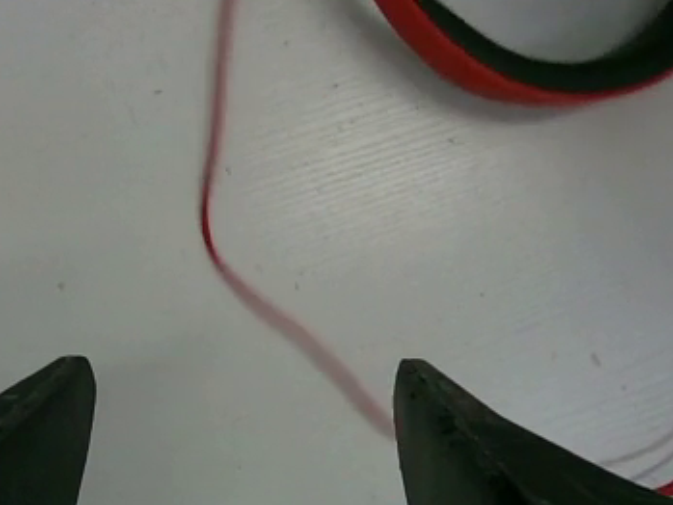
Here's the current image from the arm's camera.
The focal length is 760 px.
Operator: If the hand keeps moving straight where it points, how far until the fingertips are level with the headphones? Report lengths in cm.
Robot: 19.0 centimeters
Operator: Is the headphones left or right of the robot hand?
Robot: Right
